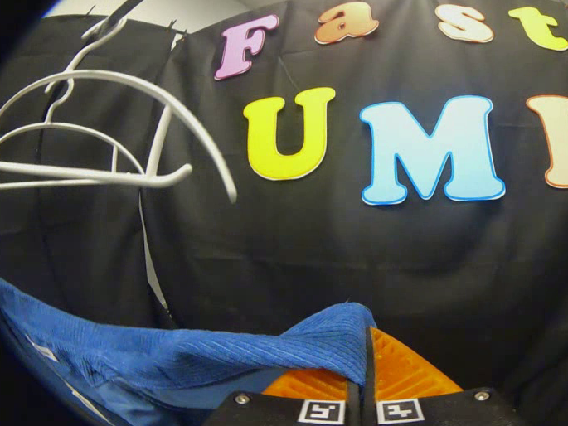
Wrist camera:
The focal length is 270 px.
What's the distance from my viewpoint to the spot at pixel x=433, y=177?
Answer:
57.4 cm.
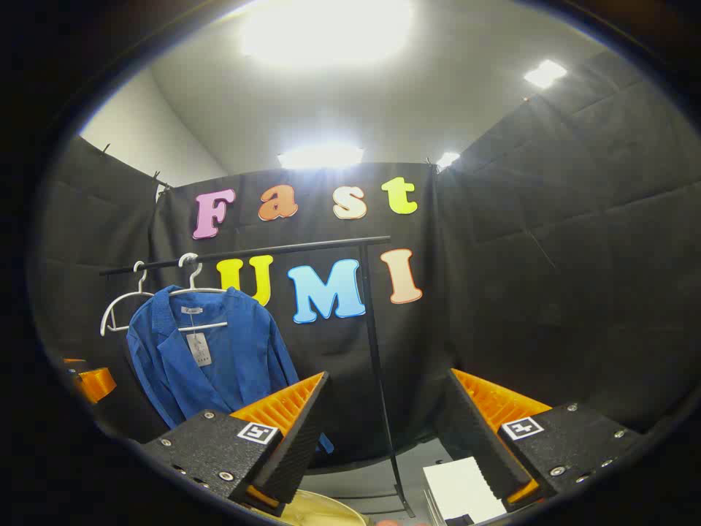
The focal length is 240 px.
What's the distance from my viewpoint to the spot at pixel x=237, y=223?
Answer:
127.2 cm.
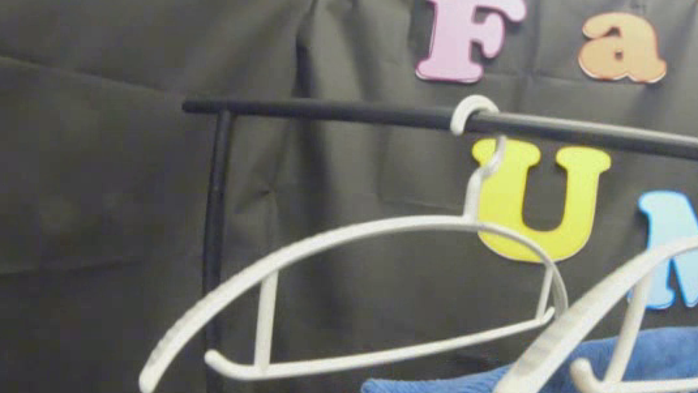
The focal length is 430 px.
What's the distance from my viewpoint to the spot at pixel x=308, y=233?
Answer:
104.8 cm.
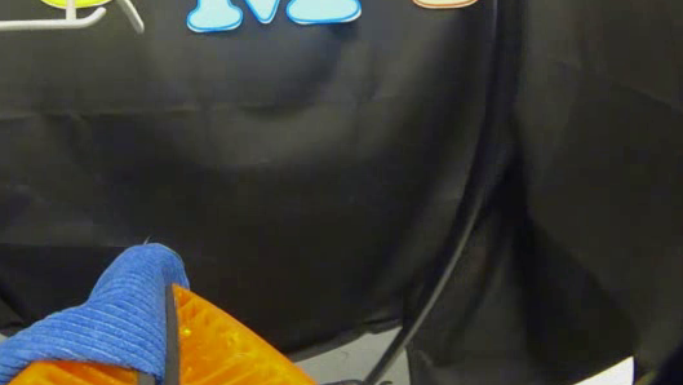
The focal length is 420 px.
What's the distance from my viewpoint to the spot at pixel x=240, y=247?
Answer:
97.7 cm.
